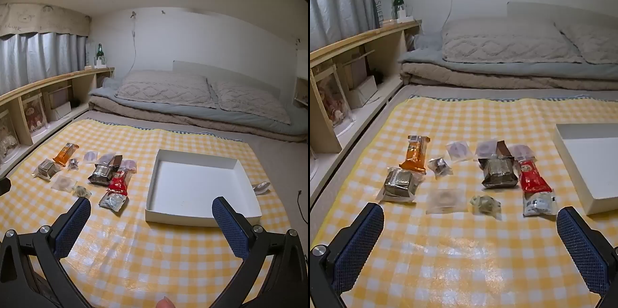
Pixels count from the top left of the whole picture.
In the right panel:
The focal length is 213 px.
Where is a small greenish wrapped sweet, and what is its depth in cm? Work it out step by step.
Position in the image: (485, 203)
Opposite edges: (470, 201), (501, 209)
Apparent size = √((501 - 470)² + (209 - 201)²) = 32 px
Real size ≈ 5.3 cm
Depth = focal length × real size / apparent size = 213 × 5.3 / 32 = 35.3 cm
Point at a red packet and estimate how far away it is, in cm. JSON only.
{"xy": [533, 179], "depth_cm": 37.0}
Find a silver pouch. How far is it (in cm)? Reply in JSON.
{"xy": [540, 203], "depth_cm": 33.6}
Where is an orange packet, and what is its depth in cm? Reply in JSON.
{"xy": [416, 155], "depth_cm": 44.3}
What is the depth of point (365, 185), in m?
0.373
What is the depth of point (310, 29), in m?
0.659
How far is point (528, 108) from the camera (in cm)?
63.7
